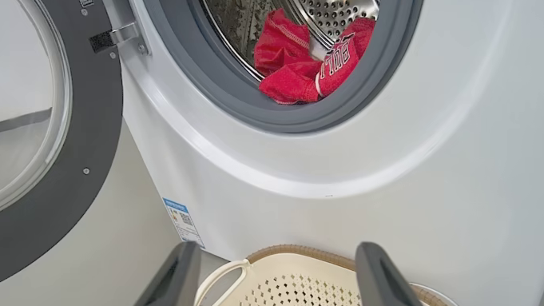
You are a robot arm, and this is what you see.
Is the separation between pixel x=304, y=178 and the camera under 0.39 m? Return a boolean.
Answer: false
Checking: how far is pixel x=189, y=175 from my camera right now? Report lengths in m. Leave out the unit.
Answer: 0.620
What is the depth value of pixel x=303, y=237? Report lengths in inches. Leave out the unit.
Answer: 20.8
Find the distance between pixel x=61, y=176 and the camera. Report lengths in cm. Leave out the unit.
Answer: 49.2
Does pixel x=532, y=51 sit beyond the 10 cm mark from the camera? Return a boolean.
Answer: true
